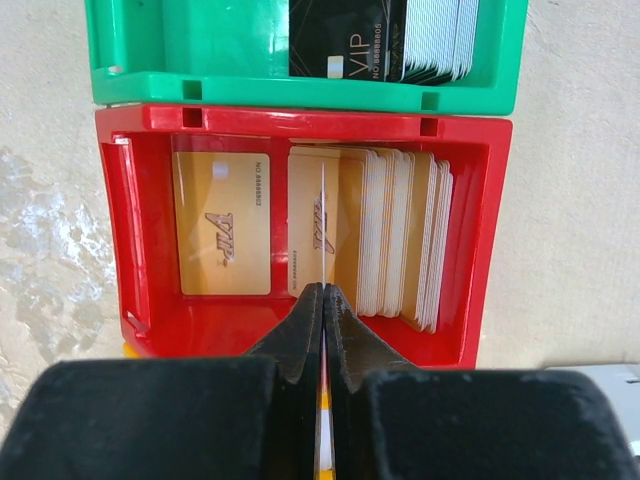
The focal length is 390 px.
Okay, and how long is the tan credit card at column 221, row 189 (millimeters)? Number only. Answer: 84
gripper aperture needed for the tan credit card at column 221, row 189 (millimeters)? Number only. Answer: 54
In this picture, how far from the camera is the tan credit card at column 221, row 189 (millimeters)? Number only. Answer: 225
